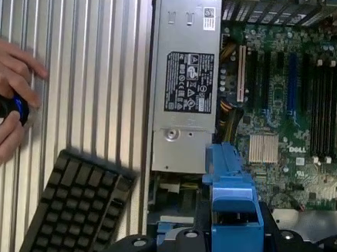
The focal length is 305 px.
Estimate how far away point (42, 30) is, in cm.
48.7
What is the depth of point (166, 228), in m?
0.331
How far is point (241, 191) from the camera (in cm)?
11.6
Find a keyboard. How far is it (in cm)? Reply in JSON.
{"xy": [69, 221], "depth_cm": 44.8}
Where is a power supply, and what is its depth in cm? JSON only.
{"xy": [186, 82], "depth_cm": 32.7}
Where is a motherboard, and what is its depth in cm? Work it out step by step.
Position in the image: (325, 113)
Edge pixels: (315, 209), (321, 26)
Size in pixels = sqrt((321 - 315)**2 + (209 - 26)**2) = 183 px
Real size ~ 29.0 cm
Depth = focal length * real size / size in pixels = 305 * 29.0 / 183 = 48.3 cm
